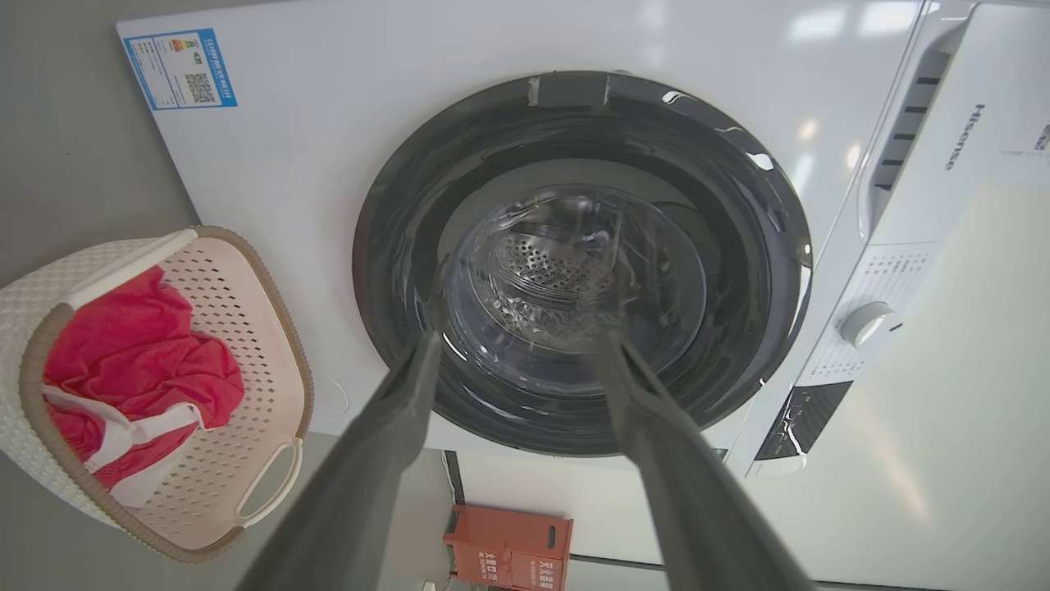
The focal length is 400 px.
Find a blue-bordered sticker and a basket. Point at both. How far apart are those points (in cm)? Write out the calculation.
Blue-bordered sticker: at (176, 58), depth ≈ 40.0 cm
Basket: at (191, 522), depth ≈ 43.4 cm
Gap in the image plane ≈ 50.0 cm
Depth gap = 43.4 − 40.0 = 3.4 cm
Total distance = √(gap in the image plane² + depth gap²) = √(50.0² + 3.4²) = 50.1 cm
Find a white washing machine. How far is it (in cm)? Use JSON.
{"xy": [530, 175], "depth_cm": 41.0}
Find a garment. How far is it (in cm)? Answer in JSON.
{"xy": [143, 384], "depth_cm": 41.1}
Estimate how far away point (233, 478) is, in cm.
49.5
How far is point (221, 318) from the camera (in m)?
0.504
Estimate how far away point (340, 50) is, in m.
0.385
